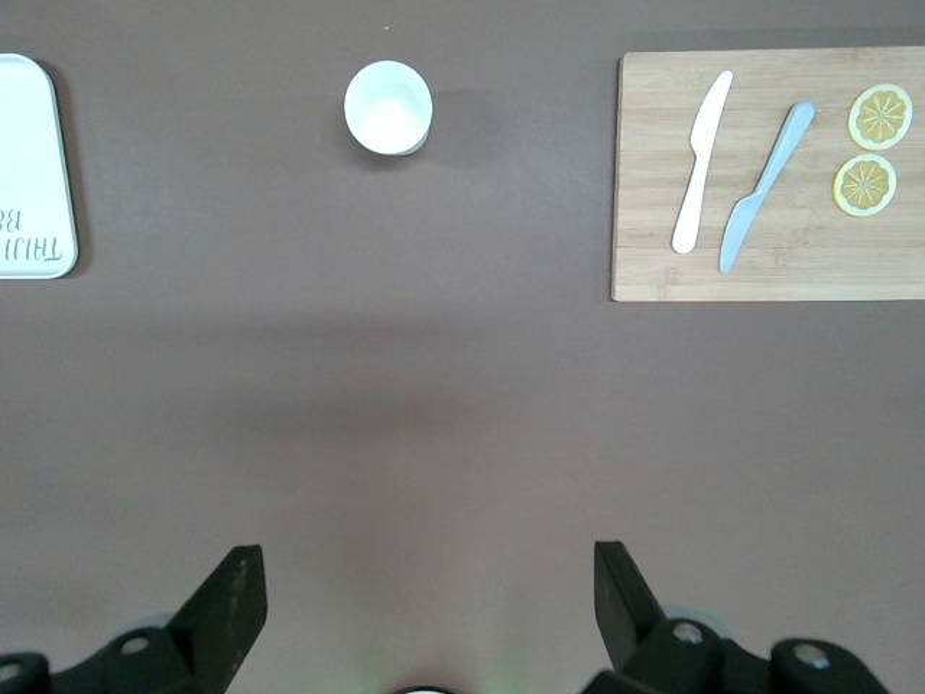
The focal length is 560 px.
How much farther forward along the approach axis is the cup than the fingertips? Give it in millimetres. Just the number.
356
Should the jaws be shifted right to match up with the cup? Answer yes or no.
No.
